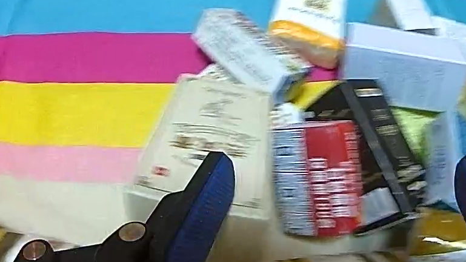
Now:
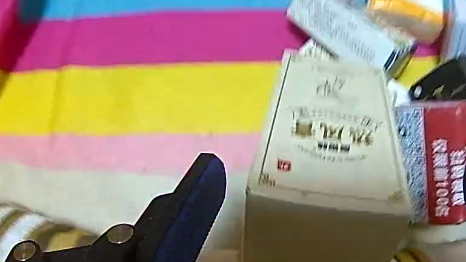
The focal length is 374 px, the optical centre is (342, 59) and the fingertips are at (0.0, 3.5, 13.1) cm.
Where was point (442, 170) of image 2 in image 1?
[321, 185]
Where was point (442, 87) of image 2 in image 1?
[333, 109]
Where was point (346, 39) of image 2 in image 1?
[243, 63]
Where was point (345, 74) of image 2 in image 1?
[232, 95]
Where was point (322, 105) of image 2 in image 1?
[204, 122]
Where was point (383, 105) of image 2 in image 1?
[264, 125]
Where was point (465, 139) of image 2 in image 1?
[343, 157]
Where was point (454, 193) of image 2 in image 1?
[334, 207]
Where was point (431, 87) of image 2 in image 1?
[320, 108]
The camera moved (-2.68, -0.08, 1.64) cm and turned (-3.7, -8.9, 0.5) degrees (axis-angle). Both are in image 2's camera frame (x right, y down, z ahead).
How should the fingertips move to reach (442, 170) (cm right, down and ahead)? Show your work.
Match in image 1: (321, 185)
Lens distortion: too large to triangulate
Depth ≈ 15.5 cm
Right of the camera ≈ 4.4 cm
Down from the camera ≈ 4.9 cm
Offset = (right, down, depth) - fingertips = (4.4, 4.9, 15.5) - (0.0, 3.5, 13.1) = (4.4, 1.4, 2.4) cm
Between the fingers? no
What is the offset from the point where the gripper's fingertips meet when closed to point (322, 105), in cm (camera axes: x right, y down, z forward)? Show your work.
Match in image 1: (204, 122)
Lens distortion: too large to triangulate
Depth ≈ 14.0 cm
Right of the camera = (x - centre x) · depth / focal length = (322 - 342) · 14.0 / 374 = -0.7 cm
Down from the camera = (y - centre y) · depth / focal length = (105 - 59) · 14.0 / 374 = 1.7 cm
Offset = (right, down, depth) - fingertips = (-0.7, 1.7, 14.0) - (0.0, 3.5, 13.1) = (-0.7, -1.8, 0.9) cm
Between the fingers? maybe
